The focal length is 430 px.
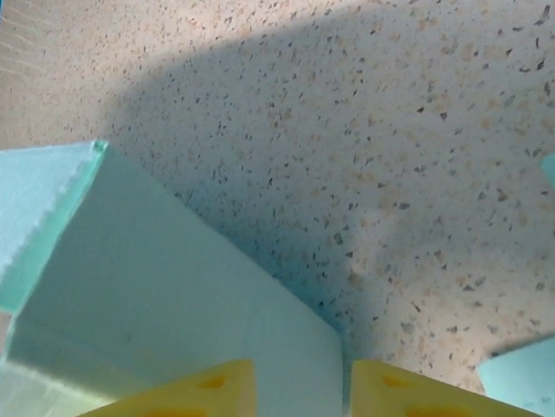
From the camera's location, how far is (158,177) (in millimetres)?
254

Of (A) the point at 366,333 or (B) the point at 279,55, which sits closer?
(A) the point at 366,333

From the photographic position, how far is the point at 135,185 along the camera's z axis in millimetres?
97

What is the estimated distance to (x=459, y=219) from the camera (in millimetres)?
128

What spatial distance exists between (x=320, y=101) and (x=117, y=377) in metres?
0.13

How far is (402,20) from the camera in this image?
15.1 centimetres

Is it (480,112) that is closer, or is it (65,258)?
(65,258)

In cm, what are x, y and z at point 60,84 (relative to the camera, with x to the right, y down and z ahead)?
(-19.2, -10.9, 39.2)

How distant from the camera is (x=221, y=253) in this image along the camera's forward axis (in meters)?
0.12

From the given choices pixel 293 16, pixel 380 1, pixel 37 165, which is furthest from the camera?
pixel 293 16

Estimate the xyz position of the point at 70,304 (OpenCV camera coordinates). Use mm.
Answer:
(-37, 17, 78)

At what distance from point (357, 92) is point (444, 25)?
0.04 m

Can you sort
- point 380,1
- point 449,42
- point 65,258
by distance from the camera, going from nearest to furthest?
1. point 65,258
2. point 449,42
3. point 380,1

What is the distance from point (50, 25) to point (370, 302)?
437 millimetres

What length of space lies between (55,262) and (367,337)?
102 mm

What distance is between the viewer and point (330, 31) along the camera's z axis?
0.17m

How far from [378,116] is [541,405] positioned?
0.10 meters

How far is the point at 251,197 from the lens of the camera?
0.20 m

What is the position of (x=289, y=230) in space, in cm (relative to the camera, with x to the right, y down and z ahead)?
(0.5, 0.9, 17.6)

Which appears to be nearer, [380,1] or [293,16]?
[380,1]

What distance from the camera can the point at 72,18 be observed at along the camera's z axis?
390mm

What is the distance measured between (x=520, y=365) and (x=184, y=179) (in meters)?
0.18

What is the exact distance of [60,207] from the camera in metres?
0.09
